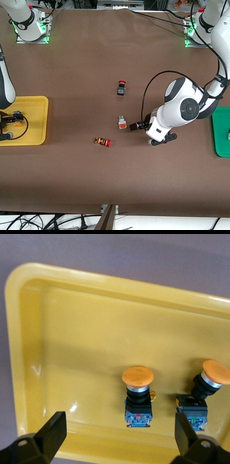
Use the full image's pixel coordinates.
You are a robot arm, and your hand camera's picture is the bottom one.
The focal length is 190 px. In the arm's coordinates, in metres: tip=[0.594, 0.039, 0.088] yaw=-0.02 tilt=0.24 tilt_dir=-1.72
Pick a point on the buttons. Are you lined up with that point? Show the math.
Buttons: at (138, 407)
Spot straight below the gripper: (126, 383)
Error right in the picture ≈ 0.014 m
Error up in the picture ≈ -0.037 m
Picture right, in the arm's axes = (cos(yaw), sin(yaw)) = (cos(-0.02), sin(-0.02)) = (1.000, -0.020)
Picture up, in the arm's axes = (-sin(yaw), cos(yaw)) = (0.020, 1.000)
Move = error right × picture right + error up × picture up = 0.014 × (1.000, -0.020) + (-0.037) × (0.020, 1.000) = (0.013, -0.037) m
Goal = tip + move = (0.594, 0.039) + (0.013, -0.037) = (0.607, 0.002) m
Length of the move = √(0.013² + (-0.037)²) = 0.039 m
Lined up (within 0.02 m)? 0.039 ≥ 0.02, so no
